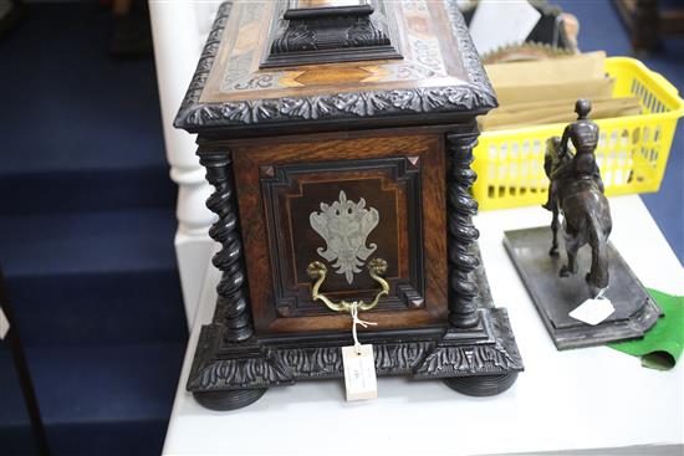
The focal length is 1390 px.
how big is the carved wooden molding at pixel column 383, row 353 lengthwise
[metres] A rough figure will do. 0.3
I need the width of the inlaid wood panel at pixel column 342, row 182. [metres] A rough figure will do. 0.2
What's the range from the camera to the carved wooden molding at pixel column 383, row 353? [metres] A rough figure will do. 1.4
